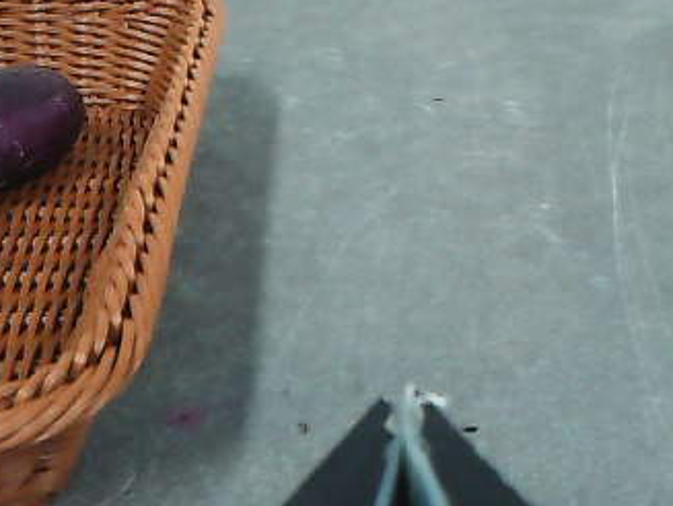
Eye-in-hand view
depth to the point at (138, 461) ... 11.1 inches.
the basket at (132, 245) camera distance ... 10.2 inches.
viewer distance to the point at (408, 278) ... 14.2 inches.
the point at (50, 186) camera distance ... 14.9 inches.
